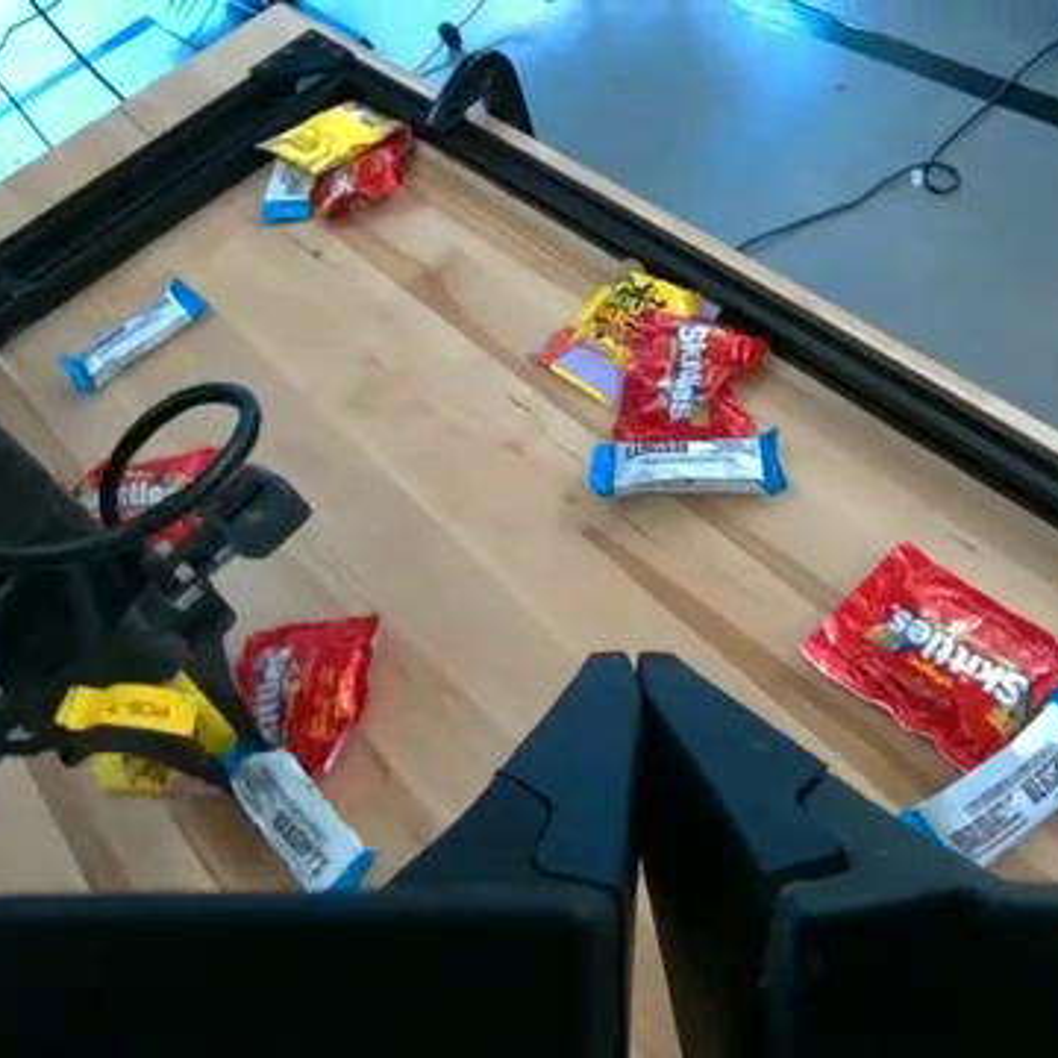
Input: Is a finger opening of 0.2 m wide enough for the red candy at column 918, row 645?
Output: Yes.
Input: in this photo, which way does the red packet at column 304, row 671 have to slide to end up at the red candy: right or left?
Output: Right.
